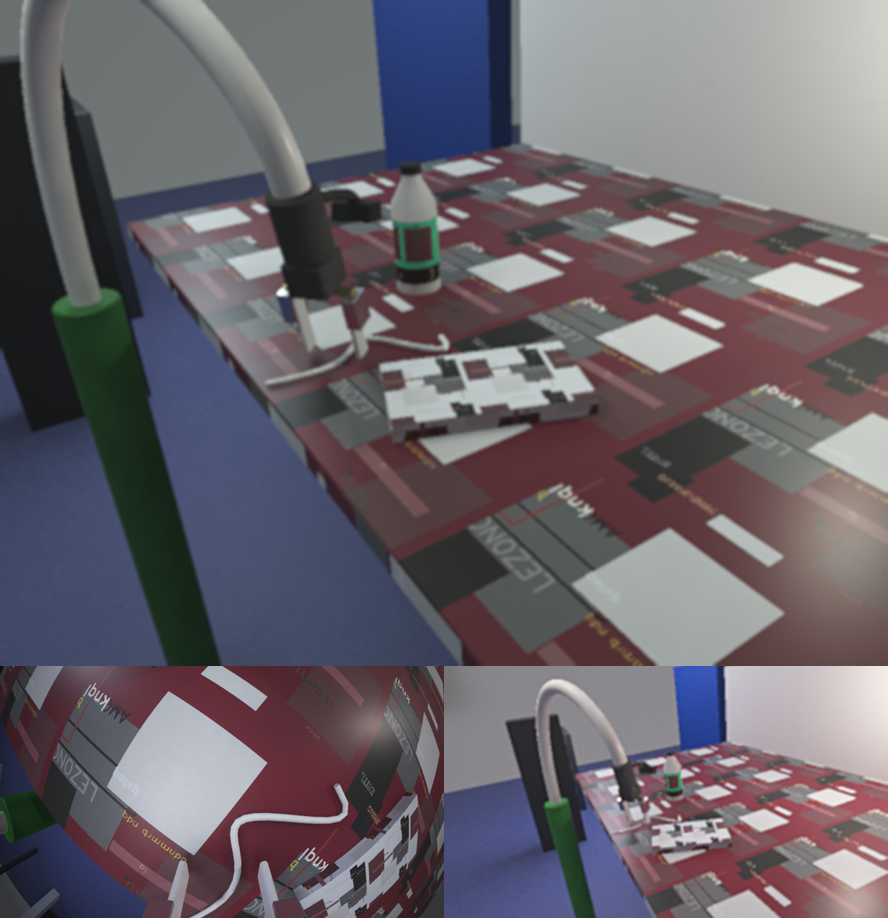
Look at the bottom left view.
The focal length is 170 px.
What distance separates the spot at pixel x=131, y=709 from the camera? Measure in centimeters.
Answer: 12.9 centimeters
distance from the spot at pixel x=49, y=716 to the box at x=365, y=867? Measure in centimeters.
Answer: 42.2 centimeters
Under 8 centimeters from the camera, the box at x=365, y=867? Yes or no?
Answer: no
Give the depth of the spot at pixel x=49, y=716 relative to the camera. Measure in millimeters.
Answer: 124 millimeters
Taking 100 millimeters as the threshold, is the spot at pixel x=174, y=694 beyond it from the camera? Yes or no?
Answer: yes
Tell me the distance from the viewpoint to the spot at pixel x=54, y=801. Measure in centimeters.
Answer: 14.1 centimeters
